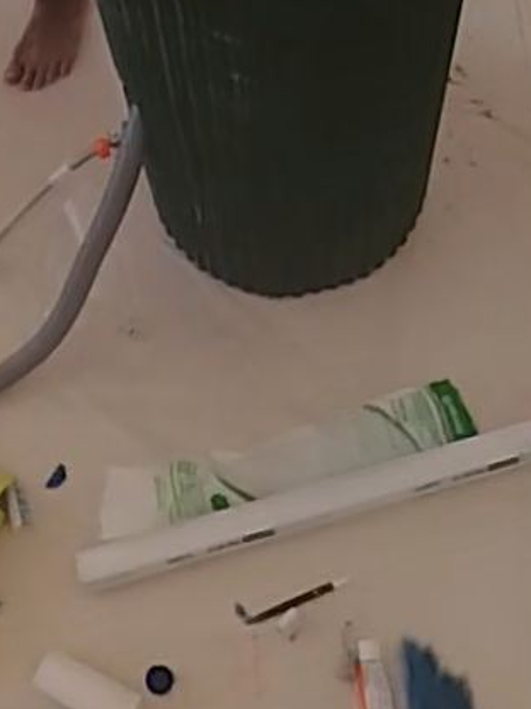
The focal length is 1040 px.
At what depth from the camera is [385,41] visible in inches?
37.65

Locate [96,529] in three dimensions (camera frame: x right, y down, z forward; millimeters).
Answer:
(-208, 210, 1303)

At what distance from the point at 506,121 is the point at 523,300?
0.954 ft

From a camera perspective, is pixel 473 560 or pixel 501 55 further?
pixel 501 55

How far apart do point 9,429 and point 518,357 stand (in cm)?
66.7

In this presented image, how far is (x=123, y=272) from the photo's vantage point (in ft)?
4.705

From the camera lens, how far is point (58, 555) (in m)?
1.305

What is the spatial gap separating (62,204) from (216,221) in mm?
351

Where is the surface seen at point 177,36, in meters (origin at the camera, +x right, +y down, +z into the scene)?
(-0.082, -0.299, 0.942)

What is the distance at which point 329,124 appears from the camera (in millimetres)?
1081

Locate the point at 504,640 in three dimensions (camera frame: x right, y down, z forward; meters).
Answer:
(0.272, 0.321, 1.283)

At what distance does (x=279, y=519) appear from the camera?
130.8 cm

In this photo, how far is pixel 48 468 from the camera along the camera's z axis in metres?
1.338

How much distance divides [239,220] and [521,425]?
43.2 centimetres

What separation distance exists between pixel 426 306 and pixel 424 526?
0.978 ft

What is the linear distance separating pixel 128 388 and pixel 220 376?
0.124 meters

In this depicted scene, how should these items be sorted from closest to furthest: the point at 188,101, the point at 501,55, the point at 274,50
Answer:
1. the point at 274,50
2. the point at 188,101
3. the point at 501,55

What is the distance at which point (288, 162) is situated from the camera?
3.745 feet

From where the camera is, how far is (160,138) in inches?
45.25

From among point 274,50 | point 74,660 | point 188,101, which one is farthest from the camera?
point 74,660

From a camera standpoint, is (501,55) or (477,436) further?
(501,55)

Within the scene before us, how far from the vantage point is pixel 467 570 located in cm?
129.8

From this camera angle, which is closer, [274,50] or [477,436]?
[274,50]
